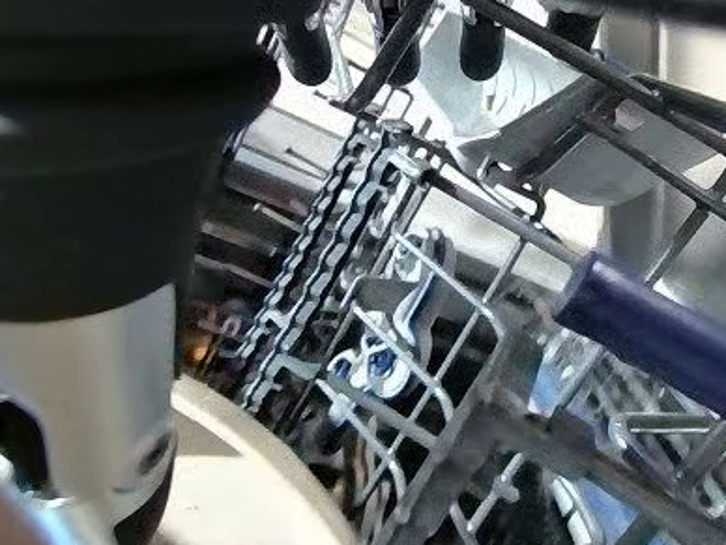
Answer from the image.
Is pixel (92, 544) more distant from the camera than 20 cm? Nope
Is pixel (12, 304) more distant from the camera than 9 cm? Nope
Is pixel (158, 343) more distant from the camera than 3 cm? Yep
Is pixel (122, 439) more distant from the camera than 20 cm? Nope
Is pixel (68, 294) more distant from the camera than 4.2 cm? Yep
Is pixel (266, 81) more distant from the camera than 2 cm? Yep
